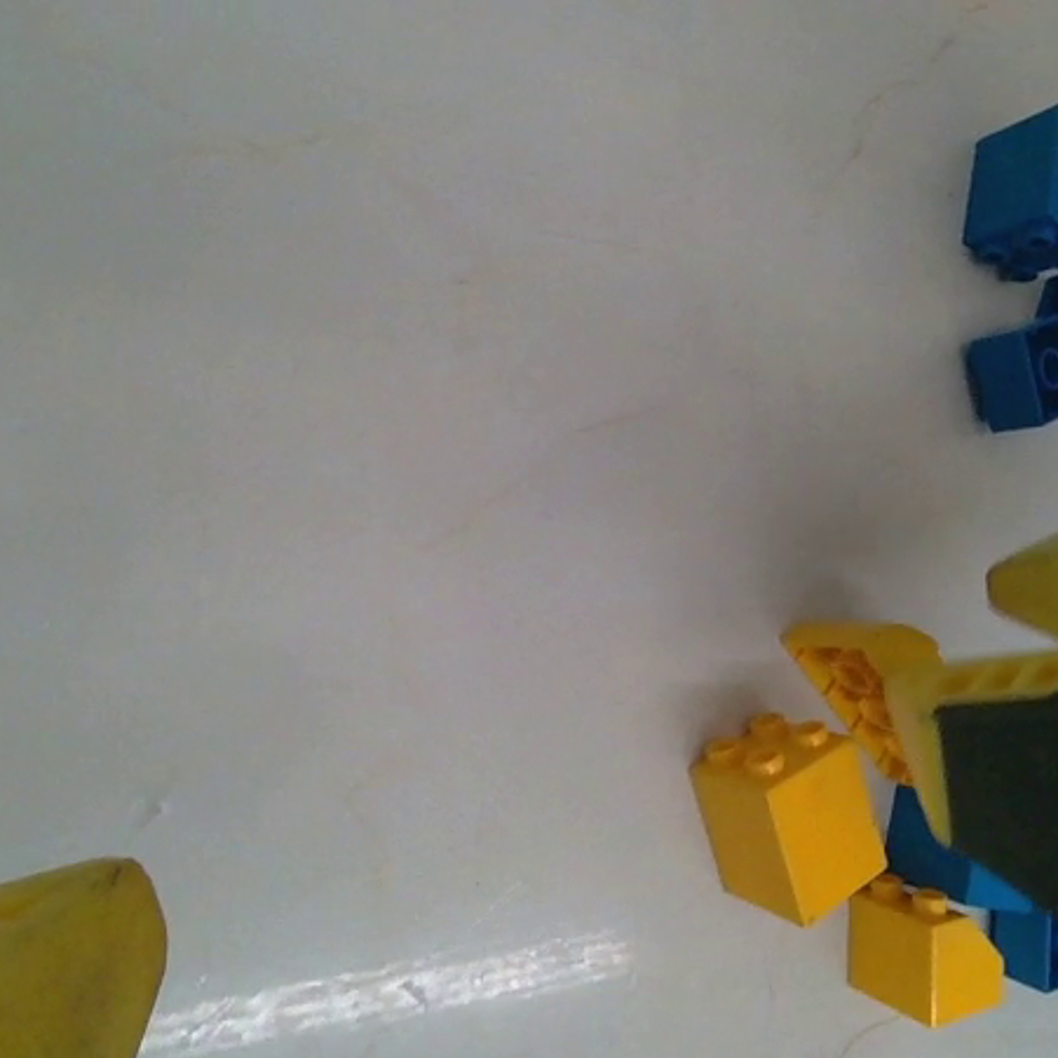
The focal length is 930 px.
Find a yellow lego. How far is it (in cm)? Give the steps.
Position in the image: (782, 796)
Opposite edges: (758, 716), (819, 918)
Size in the image = sqrt((819 - 758)^2 + (918 - 716)^2) = 211 px
Actual size: about 5.2 cm
Distance from the camera = focal length * actual size / size in the image = 930 * 5.2 / 211 = 22.9 cm
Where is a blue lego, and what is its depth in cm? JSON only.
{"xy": [1042, 174], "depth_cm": 28.6}
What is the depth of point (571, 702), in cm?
22.8
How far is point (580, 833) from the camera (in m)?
0.229
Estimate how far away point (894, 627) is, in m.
0.245
